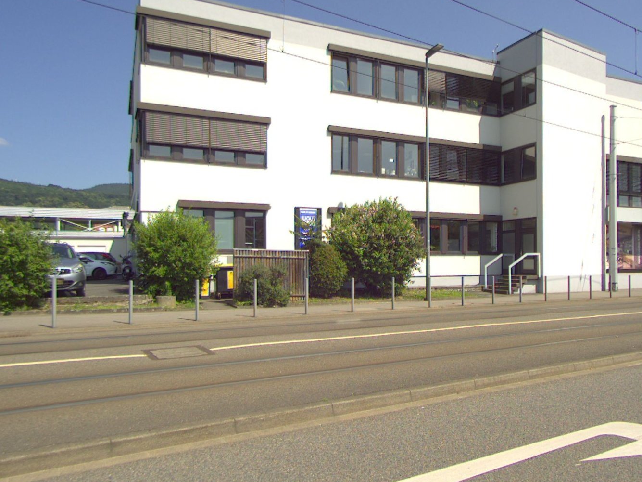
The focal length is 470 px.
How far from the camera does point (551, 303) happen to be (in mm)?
15602

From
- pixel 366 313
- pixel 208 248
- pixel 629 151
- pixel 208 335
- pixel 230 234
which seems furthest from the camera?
pixel 629 151

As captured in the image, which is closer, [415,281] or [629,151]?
[415,281]

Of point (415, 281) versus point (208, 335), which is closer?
point (208, 335)

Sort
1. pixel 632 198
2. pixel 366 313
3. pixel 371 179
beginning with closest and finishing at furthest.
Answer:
pixel 366 313, pixel 371 179, pixel 632 198

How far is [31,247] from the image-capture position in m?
11.7

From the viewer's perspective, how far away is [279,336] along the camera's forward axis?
26.1ft

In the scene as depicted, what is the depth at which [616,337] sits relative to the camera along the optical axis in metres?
8.50

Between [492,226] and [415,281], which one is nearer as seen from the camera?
[415,281]

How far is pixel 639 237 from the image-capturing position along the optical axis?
27.8 meters

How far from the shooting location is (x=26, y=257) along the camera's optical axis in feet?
37.7

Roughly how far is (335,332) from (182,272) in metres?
7.05

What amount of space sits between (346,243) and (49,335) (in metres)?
10.7

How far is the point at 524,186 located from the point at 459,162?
10.8ft

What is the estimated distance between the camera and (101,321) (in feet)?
32.5

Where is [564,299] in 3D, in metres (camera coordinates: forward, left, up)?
(16.84, -8.68, -2.01)

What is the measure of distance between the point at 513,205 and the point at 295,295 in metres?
13.3

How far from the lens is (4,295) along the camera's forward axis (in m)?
11.5

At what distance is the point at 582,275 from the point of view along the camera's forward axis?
78.8 feet

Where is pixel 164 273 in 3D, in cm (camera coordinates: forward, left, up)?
(1424, 474, -95)

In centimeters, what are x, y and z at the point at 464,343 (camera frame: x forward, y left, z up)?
(778, -237, -162)

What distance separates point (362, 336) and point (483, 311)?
5.89 metres

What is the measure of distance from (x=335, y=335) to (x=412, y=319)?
288 centimetres
